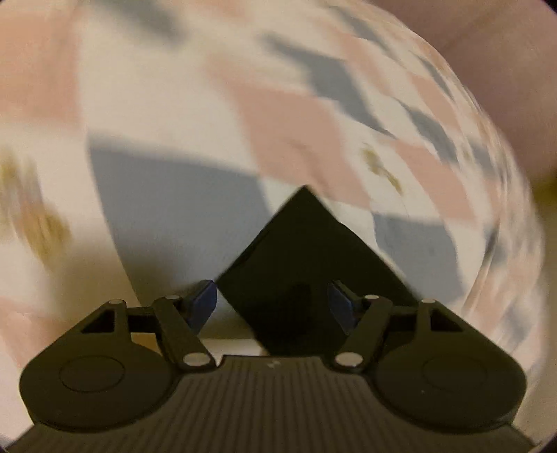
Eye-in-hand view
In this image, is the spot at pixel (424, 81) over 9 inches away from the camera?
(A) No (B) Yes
(B) Yes
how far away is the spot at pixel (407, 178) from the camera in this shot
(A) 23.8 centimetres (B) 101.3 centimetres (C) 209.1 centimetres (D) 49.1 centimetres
(A) 23.8 centimetres
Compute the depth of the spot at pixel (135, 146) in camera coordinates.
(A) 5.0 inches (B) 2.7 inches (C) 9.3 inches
(A) 5.0 inches
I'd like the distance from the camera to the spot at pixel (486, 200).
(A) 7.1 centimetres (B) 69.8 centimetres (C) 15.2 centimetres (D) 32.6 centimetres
(D) 32.6 centimetres
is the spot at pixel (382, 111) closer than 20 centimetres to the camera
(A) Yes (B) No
(B) No
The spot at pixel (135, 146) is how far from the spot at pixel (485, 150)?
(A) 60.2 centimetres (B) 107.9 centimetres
(A) 60.2 centimetres
